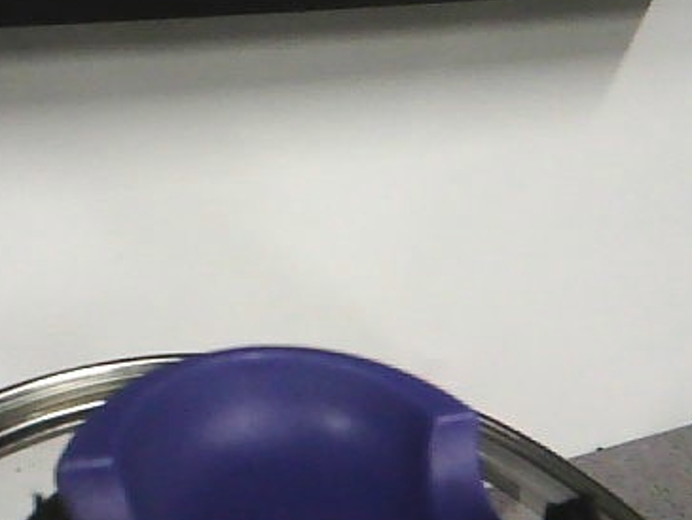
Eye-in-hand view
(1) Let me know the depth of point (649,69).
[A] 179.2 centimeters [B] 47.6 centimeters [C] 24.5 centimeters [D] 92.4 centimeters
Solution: B
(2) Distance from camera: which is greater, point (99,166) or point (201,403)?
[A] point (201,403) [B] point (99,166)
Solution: B
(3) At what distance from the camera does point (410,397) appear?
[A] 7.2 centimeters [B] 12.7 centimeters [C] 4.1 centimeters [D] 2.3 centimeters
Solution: B
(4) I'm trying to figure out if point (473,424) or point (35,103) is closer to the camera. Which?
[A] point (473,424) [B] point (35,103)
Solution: A
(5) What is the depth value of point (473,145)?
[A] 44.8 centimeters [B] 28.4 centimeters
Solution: A
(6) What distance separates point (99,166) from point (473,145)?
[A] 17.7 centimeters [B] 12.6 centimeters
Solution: A
